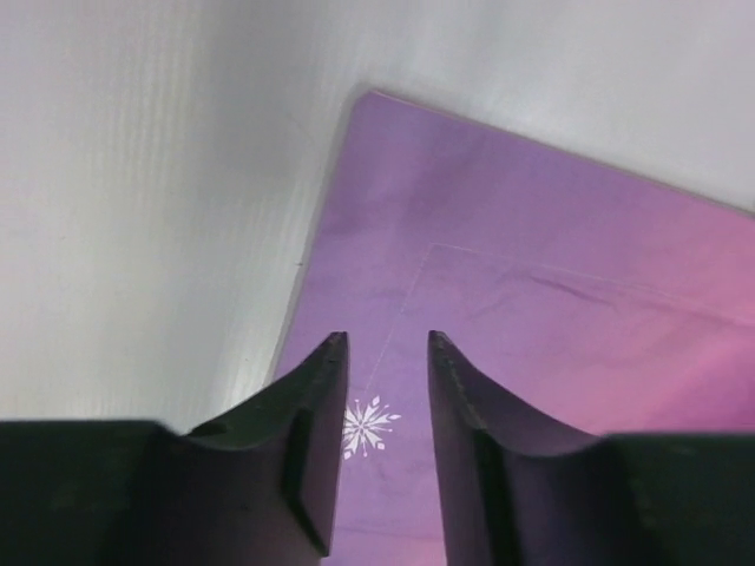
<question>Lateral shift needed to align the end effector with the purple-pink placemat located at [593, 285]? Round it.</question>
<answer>Right 10 cm.</answer>
